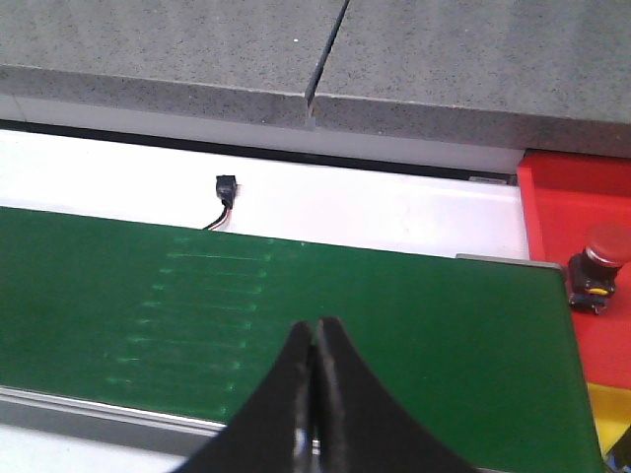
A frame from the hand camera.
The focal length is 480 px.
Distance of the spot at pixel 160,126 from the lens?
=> 56.2 centimetres
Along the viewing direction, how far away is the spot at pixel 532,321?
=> 33.1 centimetres
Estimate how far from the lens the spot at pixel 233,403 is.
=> 29.5 centimetres
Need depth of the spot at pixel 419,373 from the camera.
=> 30.7 centimetres
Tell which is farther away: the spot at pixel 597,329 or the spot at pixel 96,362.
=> the spot at pixel 597,329
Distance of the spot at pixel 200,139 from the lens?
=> 57.0 centimetres
